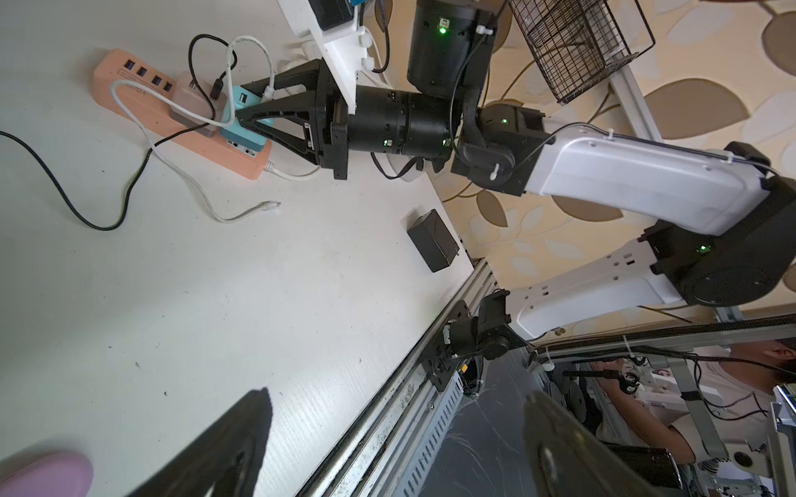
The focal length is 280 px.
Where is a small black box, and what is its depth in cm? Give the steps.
Position in the image: (438, 247)
Edges: (419, 218), (449, 265)
Span in pixels = √((449 − 419)² + (265 − 218)²) = 56 px
Real span ≈ 10.4 cm
Depth = focal length × real span / span in pixels = 280 × 10.4 / 56 = 52.0 cm
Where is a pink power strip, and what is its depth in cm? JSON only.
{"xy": [120, 64], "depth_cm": 26.9}
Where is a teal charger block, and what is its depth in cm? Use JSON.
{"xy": [236, 133], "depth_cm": 30.1}
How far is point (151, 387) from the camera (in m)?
0.23
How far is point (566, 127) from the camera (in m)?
0.26
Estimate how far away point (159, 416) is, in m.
0.23
